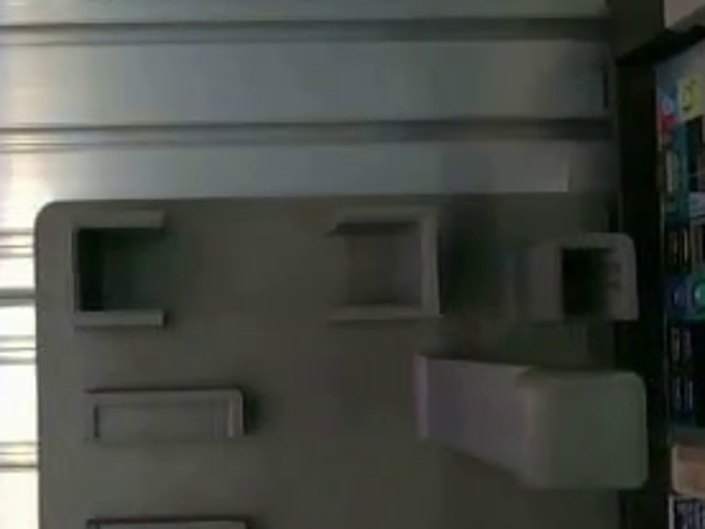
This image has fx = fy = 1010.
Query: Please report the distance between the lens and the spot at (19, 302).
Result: 36.5 centimeters
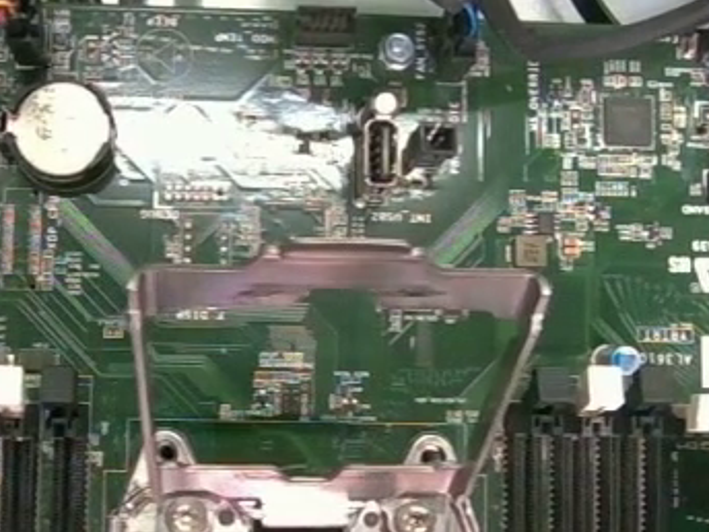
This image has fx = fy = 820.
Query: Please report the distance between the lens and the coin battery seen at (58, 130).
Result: 16.6 centimeters
